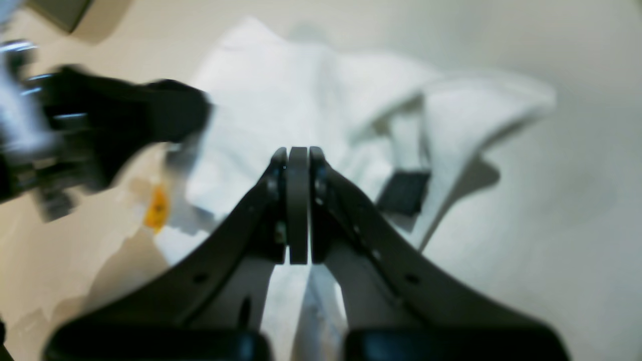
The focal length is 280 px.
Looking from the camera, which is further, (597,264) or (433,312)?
(597,264)

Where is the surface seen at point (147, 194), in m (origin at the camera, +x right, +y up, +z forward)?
(-0.169, -0.013, 0.265)

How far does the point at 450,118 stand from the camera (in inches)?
7.58

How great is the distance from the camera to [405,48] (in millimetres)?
223

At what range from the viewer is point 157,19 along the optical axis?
34.8 centimetres

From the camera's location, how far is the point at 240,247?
0.067 m

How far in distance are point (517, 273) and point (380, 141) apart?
11.5cm

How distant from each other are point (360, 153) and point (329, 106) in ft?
0.172

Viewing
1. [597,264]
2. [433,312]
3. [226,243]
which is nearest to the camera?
[433,312]

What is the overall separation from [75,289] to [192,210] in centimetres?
14.8

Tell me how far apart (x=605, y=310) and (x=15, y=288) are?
0.505 metres

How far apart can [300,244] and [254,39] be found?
25.7 centimetres

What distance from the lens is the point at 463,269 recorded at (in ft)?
0.526

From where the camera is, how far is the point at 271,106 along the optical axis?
247 mm

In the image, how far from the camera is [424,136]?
19.4 centimetres

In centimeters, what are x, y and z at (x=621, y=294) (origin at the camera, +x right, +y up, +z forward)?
(14.9, -5.6, 13.4)

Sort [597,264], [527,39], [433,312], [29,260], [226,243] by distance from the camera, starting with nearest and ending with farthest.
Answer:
[433,312]
[226,243]
[597,264]
[527,39]
[29,260]

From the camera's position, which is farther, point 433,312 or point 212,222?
point 212,222

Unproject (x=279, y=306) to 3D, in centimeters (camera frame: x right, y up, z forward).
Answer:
(-2.9, -8.5, 18.7)

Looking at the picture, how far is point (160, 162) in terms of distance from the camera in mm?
271

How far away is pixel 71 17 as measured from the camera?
1.384 feet

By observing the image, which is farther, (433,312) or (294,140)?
(294,140)

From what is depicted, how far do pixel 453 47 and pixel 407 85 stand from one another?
0.046 m
